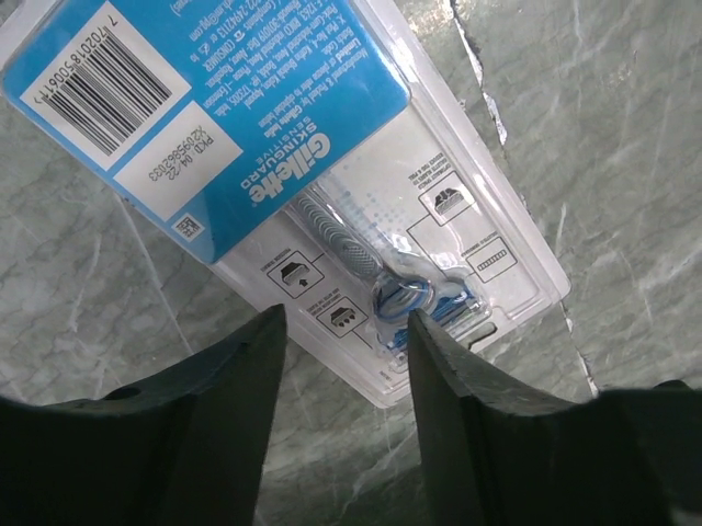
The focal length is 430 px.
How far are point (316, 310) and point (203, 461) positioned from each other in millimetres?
104

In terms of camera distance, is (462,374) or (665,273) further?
(665,273)

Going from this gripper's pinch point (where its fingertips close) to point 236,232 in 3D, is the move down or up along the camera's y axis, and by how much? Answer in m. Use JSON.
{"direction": "up", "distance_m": 0.027}

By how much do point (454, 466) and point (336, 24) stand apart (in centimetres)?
10.1

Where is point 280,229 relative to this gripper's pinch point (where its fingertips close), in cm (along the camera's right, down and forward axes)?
(-2.3, -3.0, 0.6)

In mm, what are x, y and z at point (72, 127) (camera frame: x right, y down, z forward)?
(-74, -35, 111)

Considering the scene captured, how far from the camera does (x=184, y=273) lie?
16.1 centimetres

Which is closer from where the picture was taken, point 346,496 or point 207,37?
point 207,37

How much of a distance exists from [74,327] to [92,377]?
2.7 centimetres

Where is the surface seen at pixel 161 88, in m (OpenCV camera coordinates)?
(-0.050, -0.044, 0.109)

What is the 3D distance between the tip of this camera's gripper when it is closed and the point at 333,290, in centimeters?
2.4

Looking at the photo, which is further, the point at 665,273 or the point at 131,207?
the point at 665,273

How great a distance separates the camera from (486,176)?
0.15m

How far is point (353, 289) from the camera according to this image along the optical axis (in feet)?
0.57

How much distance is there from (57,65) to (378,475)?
23.2 centimetres

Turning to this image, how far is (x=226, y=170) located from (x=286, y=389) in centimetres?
11.4

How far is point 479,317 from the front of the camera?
0.19 m

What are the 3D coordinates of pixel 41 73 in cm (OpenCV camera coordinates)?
(-7.8, -4.6, 10.4)

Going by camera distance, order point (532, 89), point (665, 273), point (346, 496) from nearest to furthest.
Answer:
1. point (532, 89)
2. point (665, 273)
3. point (346, 496)

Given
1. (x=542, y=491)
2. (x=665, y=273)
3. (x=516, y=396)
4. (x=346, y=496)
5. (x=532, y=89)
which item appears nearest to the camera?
(x=542, y=491)

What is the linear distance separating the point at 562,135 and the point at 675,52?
1.67 inches

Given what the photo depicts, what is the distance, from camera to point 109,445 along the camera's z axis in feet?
0.16

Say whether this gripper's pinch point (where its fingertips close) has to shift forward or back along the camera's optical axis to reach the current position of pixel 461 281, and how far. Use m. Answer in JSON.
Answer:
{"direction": "forward", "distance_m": 0.027}

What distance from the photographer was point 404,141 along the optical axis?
0.14 meters

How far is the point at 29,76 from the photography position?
104 millimetres

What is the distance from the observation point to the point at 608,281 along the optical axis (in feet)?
0.61

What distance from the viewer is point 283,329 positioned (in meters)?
0.14
